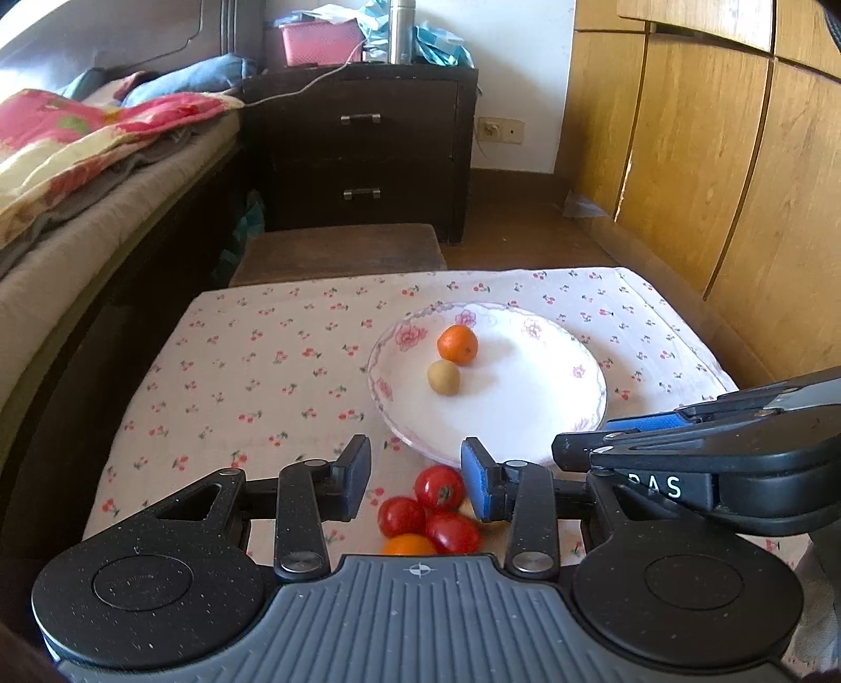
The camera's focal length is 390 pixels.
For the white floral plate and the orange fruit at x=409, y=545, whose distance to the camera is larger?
the white floral plate
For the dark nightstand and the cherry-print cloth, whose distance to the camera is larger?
the dark nightstand
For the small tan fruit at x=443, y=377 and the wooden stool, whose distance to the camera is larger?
the wooden stool
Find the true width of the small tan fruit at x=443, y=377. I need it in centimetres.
2.6 cm
